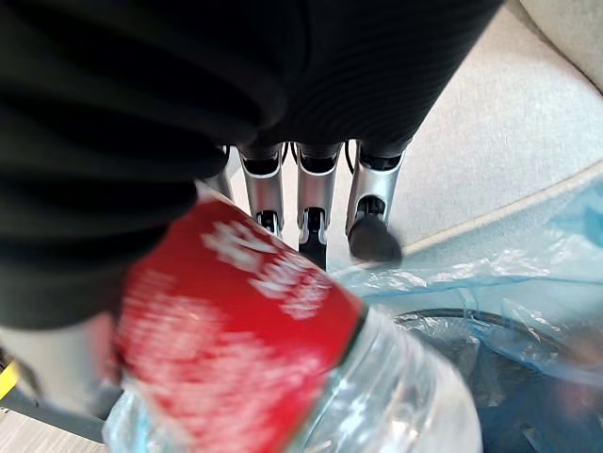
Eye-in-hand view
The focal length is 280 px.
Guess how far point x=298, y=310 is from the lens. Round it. Somewhere near 7 cm.
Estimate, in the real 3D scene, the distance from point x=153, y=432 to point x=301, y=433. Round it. Best guess: 11 cm.
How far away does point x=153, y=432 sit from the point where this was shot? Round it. Around 13 cm.
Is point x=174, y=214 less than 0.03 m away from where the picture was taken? No.
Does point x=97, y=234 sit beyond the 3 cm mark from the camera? Yes.
